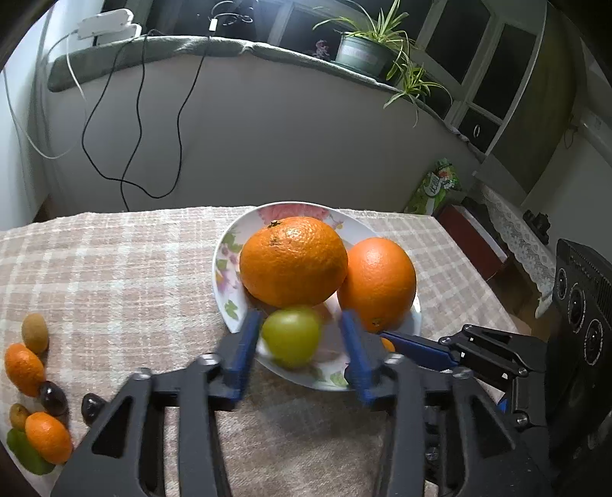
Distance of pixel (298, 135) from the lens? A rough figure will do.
It's 50 cm away.
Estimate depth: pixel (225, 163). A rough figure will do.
49 cm or so.
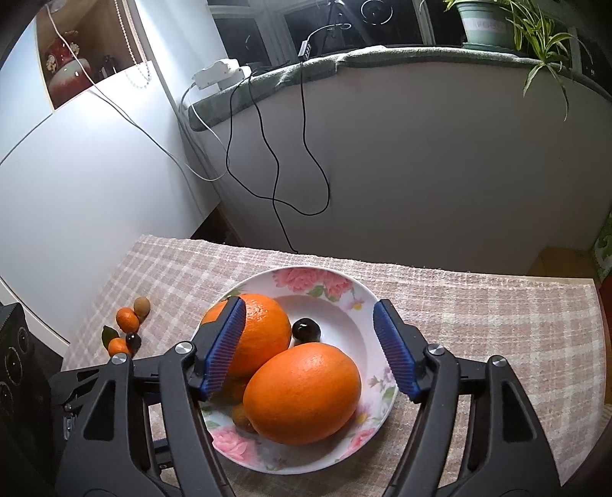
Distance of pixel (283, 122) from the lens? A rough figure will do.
It's 44 cm away.
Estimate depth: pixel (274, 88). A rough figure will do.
39 cm or so.
